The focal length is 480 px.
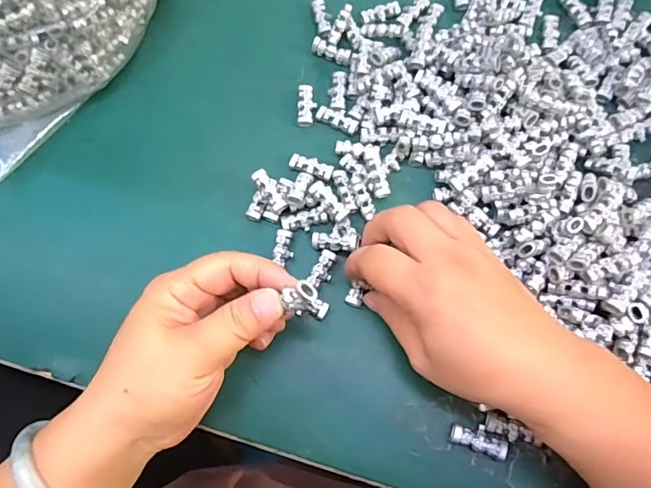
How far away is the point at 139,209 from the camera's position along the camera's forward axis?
0.315 meters

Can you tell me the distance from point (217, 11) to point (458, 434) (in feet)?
1.123

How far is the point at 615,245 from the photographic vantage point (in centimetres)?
29.2

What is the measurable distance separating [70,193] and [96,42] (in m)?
0.102

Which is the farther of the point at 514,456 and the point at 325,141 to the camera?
the point at 325,141

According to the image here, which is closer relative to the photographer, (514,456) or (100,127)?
(514,456)

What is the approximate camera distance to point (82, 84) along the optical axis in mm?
323

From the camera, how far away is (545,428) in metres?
0.229

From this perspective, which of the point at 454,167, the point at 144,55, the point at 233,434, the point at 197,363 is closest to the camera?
the point at 197,363

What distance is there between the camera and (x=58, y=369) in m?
0.283

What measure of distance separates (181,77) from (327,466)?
0.285 metres

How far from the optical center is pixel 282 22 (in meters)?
0.364

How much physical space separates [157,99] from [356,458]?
0.914 ft

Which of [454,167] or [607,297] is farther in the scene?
[454,167]

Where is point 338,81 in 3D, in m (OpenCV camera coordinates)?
(0.009, -0.116, 0.343)

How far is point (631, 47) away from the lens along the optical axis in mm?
345

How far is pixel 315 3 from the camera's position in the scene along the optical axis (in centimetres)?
36.1

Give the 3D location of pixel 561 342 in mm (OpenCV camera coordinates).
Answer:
(112, 47, 235)

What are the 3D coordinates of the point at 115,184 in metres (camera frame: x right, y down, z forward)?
(-0.144, -0.041, 0.319)

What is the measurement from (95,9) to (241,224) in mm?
168

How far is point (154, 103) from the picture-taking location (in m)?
0.345

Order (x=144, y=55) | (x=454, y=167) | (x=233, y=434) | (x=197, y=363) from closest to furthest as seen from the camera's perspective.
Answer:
(x=197, y=363) → (x=233, y=434) → (x=454, y=167) → (x=144, y=55)

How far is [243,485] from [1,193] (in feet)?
0.806
